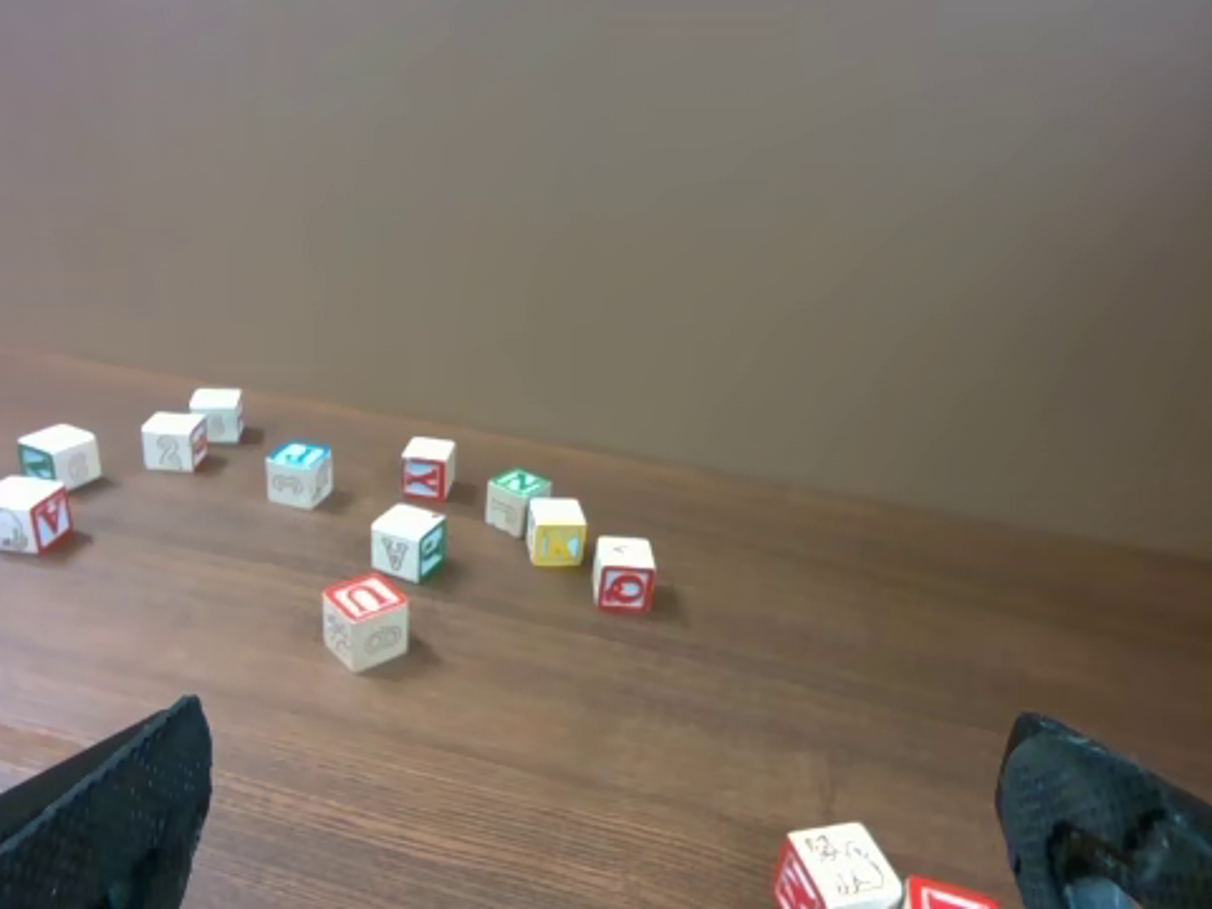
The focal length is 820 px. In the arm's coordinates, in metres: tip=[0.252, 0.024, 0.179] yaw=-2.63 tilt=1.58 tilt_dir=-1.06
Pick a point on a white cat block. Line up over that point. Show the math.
White cat block: pixel (21, 508)
Where the gripper would land: below the picture
Offset right in the picture: about -0.288 m
Offset up in the picture: about 0.300 m
Picture right, in the arm's axes = (cos(yaw), sin(yaw)) = (cos(-2.63), sin(-2.63)) = (-0.872, -0.490)
Picture up, in the arm's axes = (-sin(yaw), cos(yaw)) = (0.490, -0.872)
Move = offset right * picture right + offset up * picture up = -0.288 * (-0.872, -0.490) + 0.300 * (0.490, -0.872) = (0.398, -0.120) m
New position = tip + move = (0.252, 0.024) + (0.398, -0.120) = (0.650, -0.096) m
Distance to move = sqrt(0.398^2 + (-0.120)^2) = 0.416 m
Lined up already (within 0.02 m)? 0.416 >= 0.02, so no
